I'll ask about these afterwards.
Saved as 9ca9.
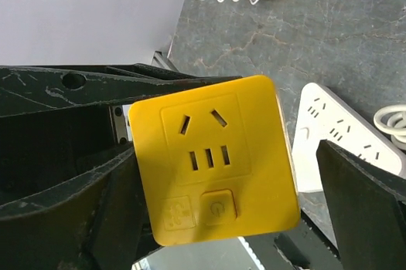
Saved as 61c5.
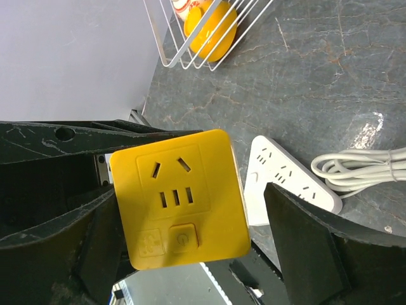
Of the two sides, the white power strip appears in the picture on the right.
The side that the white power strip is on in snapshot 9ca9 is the right.
